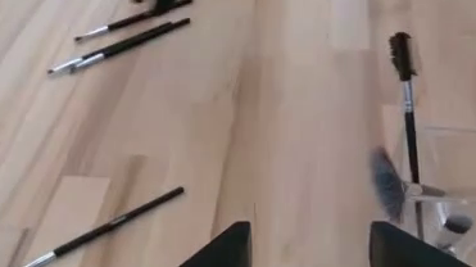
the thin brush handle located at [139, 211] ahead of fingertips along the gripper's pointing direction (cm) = 20.4
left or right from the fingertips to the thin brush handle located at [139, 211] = left
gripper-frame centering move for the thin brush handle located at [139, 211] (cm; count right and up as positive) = [-12.0, -8.8]
